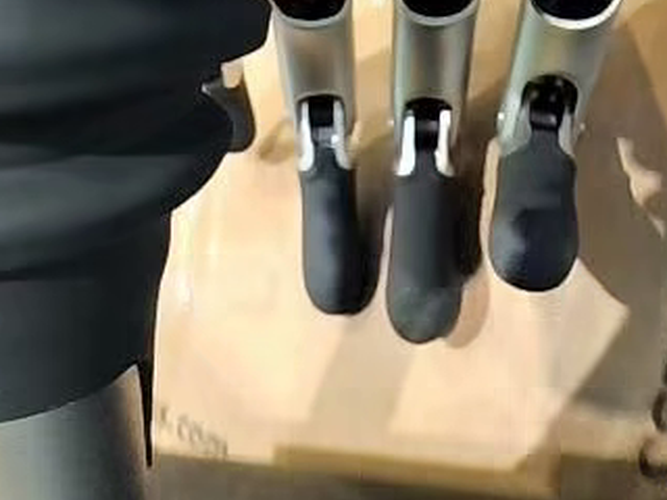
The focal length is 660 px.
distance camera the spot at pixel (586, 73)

That's 4.9 inches.

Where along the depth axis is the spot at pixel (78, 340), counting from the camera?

I'd estimate 2.8 inches.

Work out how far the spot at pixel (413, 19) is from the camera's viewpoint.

Maybe 4.8 inches.

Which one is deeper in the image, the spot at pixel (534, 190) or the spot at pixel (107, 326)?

The spot at pixel (534, 190) sits farther back.

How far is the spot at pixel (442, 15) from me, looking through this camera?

Somewhere near 4.8 inches.

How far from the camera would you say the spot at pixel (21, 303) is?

Approximately 2.6 inches.

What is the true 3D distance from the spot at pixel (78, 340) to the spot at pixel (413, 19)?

About 3.3 inches apart.

